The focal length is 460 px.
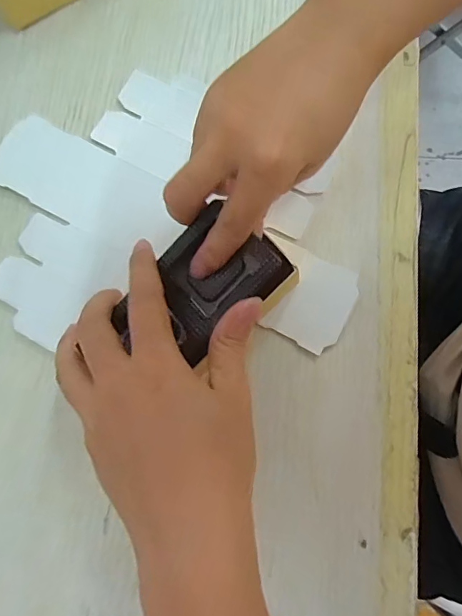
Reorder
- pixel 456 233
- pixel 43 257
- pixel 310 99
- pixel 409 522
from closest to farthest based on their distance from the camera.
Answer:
pixel 310 99, pixel 409 522, pixel 43 257, pixel 456 233

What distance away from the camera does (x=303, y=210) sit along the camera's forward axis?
0.913ft

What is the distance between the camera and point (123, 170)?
0.309m

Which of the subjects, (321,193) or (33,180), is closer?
(321,193)

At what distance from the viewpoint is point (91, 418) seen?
23.1 cm

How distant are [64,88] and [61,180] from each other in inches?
2.69

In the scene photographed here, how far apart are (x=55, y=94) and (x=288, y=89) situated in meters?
0.204

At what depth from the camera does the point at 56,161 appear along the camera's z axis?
0.315 meters

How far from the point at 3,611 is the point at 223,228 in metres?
0.230

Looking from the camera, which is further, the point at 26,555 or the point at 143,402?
the point at 26,555

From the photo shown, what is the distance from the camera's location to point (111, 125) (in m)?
0.313

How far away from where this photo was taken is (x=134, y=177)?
1.007 feet

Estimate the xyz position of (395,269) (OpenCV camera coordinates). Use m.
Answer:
(0.100, -0.025, 0.266)

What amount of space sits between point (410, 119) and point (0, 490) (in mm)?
327

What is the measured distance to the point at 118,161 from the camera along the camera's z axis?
310 mm

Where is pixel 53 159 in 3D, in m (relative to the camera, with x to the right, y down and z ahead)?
(-0.114, -0.101, 0.315)

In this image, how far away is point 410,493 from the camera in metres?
0.249

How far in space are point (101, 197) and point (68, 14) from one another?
0.146 m

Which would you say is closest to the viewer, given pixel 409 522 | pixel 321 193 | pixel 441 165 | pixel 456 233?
pixel 409 522

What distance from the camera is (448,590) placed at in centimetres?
42.4

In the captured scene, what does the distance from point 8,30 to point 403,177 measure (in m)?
0.303

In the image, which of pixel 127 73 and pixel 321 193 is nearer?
pixel 321 193

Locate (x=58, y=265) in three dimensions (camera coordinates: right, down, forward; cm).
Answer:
(-10.4, -3.0, 30.4)
